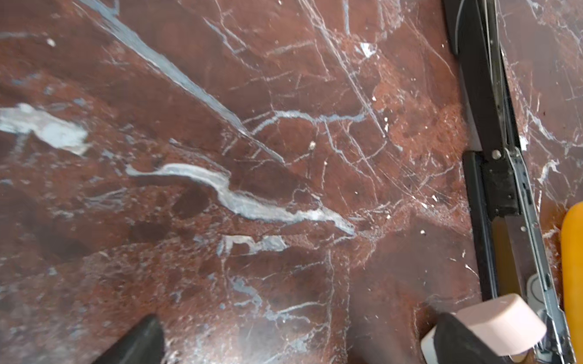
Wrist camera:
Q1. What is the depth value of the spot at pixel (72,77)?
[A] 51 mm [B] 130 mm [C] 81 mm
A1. [B] 130 mm

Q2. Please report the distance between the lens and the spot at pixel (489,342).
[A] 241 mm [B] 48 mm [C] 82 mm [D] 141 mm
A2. [D] 141 mm

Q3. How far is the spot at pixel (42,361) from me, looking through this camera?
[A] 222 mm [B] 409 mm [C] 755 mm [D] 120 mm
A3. [D] 120 mm

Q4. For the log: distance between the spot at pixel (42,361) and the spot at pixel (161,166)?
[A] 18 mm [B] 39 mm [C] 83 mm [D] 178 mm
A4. [C] 83 mm

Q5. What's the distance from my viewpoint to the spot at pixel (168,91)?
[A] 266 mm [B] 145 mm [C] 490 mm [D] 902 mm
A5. [B] 145 mm

